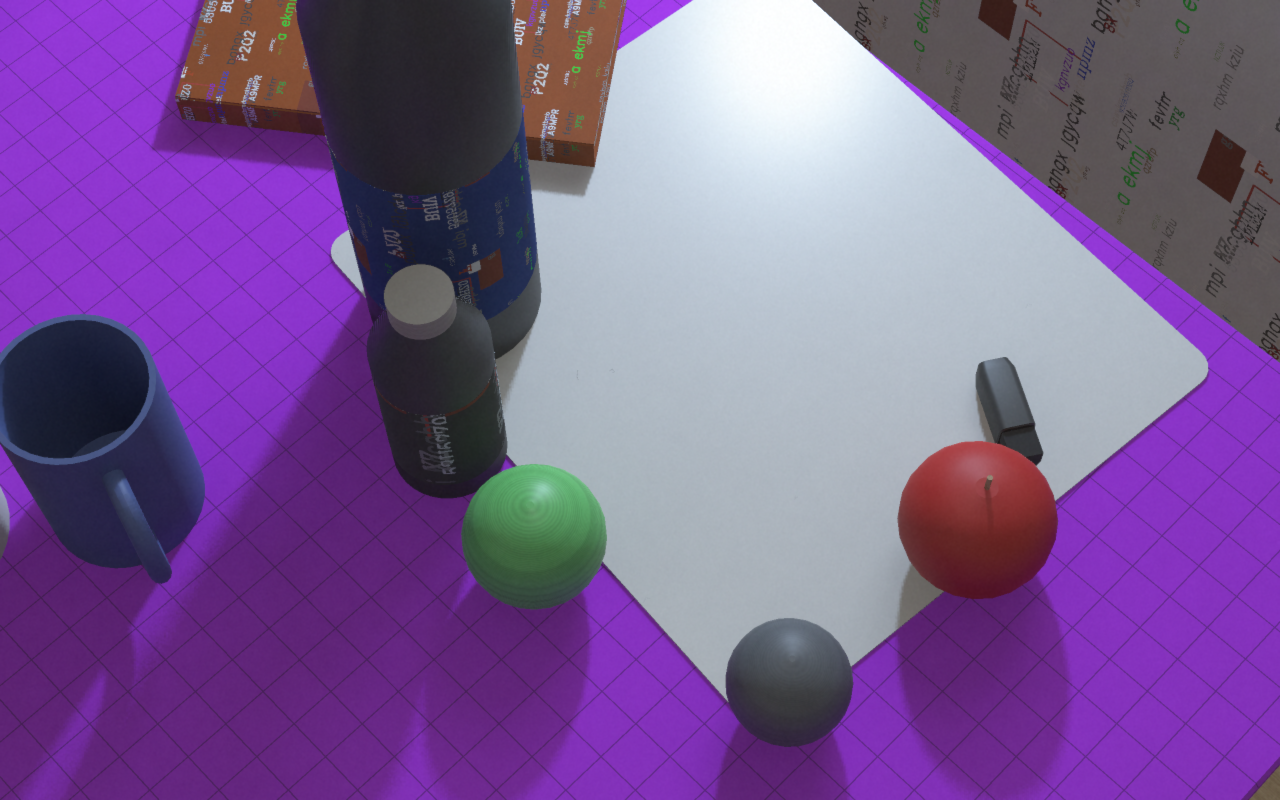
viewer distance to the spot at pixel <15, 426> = 95 centimeters
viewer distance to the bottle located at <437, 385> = 91 centimeters
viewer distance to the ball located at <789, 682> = 90 centimeters
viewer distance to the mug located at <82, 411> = 100 centimeters
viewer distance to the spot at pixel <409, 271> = 90 centimeters
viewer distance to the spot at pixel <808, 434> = 102 centimeters
